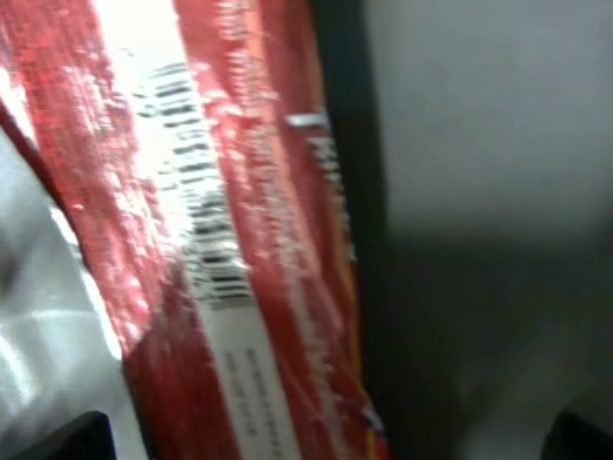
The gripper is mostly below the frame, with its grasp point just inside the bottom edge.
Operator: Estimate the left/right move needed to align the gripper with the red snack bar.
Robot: Left 0.9 inches.
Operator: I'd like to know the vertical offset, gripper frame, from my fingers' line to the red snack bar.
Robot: Up 2.5 inches.
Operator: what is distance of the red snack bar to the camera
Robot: About 2.7 inches.
